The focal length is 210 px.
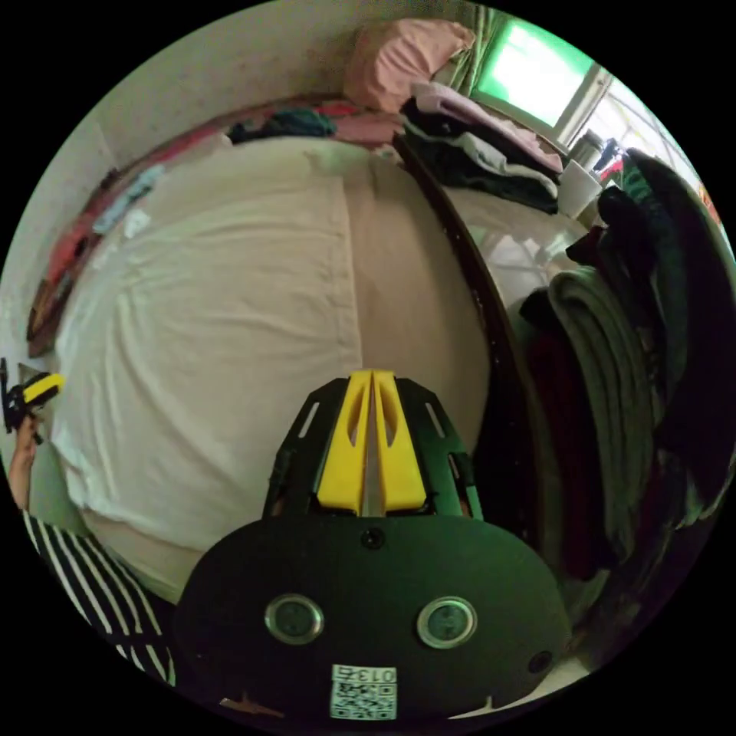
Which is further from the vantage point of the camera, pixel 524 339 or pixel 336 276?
pixel 336 276

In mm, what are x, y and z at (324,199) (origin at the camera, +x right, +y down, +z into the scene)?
(-75, -287, 281)

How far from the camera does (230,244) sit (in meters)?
0.248

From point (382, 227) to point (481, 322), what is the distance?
200 millimetres

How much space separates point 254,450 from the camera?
0.644 ft

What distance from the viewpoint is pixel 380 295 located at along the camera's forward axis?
252mm

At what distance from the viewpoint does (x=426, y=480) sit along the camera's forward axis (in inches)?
2.50

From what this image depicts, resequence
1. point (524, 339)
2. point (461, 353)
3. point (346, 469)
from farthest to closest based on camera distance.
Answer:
1. point (461, 353)
2. point (524, 339)
3. point (346, 469)

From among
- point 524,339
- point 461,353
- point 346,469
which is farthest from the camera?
point 461,353

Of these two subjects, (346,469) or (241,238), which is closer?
(346,469)

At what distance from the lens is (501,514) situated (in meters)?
0.206

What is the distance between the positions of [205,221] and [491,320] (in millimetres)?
487

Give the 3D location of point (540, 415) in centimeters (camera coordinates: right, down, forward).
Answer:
(18.1, 4.4, 18.4)

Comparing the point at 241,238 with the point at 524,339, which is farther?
the point at 241,238

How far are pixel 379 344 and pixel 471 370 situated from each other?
11.8 cm

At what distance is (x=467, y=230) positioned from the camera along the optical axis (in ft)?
0.783

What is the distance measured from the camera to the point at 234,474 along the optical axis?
0.188 metres

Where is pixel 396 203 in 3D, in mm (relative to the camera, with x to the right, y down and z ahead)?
(46, -293, 299)

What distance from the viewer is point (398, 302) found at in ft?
0.830

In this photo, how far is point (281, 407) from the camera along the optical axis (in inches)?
8.24

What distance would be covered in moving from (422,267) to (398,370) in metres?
0.154

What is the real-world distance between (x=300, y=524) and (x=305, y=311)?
226 mm

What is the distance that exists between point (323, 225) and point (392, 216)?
0.112 meters
